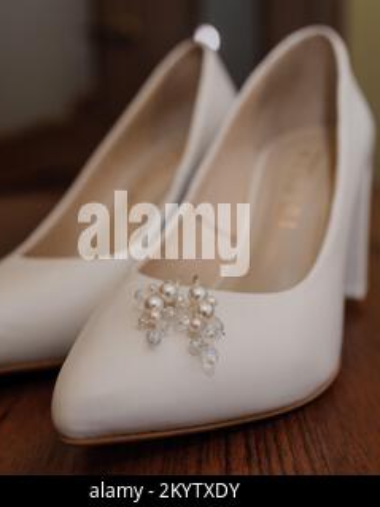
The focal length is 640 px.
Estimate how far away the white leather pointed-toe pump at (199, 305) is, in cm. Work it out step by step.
Edges: (340, 36), (70, 442)
True span ~ 22.9 cm
Span in the image = sqrt((340 - 70)**2 + (442 - 36)**2) = 488 px
Distance from the camera = focal length * true span / span in the image = 640 * 22.9 / 488 = 30.0 cm
